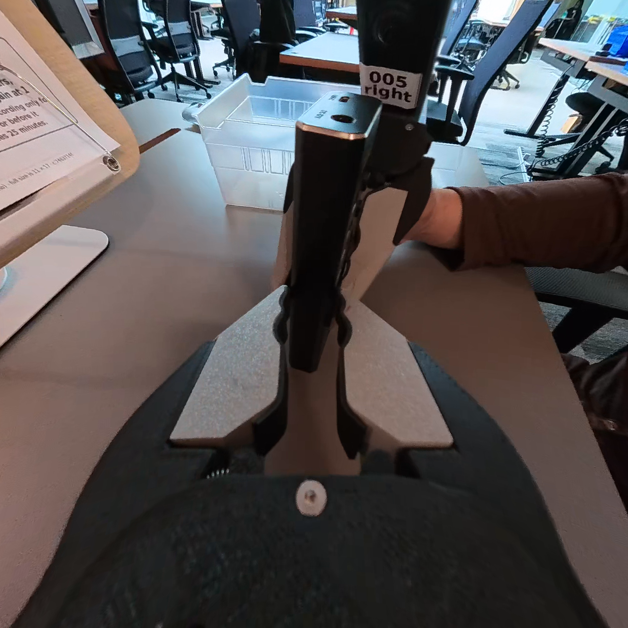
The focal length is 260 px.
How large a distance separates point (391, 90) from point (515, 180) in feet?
9.57

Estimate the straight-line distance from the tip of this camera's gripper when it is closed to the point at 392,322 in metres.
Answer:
0.12

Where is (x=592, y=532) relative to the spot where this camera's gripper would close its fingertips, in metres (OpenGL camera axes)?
(0.167, -0.146, -0.005)

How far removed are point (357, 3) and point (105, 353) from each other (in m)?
0.27

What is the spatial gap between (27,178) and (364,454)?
10.50 inches

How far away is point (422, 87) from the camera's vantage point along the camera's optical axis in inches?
6.48

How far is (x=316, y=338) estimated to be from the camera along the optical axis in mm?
162

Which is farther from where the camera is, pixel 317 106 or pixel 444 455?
pixel 317 106

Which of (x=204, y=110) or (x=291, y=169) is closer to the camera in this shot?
(x=291, y=169)

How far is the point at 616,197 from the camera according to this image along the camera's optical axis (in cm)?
27.2

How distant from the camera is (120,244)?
0.955 ft

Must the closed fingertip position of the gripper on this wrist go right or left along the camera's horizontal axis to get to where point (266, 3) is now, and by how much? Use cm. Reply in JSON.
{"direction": "left", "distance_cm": 25.7}

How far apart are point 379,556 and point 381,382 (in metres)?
0.04

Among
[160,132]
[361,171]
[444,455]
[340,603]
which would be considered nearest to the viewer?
[340,603]

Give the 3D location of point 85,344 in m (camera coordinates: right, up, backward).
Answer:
(-0.185, -0.024, -0.213)

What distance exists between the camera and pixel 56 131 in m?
0.20

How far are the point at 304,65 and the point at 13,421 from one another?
5.664ft

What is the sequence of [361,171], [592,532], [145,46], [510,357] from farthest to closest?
1. [145,46]
2. [510,357]
3. [592,532]
4. [361,171]

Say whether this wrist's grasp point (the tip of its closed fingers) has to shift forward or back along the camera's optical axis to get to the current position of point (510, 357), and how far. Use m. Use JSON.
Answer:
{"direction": "forward", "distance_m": 0.081}

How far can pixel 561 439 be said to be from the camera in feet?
0.63

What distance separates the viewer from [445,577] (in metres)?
0.04

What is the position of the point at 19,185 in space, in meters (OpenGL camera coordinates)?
(-0.194, 0.085, -0.174)

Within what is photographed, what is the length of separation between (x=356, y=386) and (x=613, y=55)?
11.136 feet

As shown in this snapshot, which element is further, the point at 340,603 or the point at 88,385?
the point at 88,385

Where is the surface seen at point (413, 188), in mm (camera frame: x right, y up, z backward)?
(66, 83, -174)

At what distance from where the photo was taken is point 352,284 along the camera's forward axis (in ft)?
0.52

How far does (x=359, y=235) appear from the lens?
0.17 meters
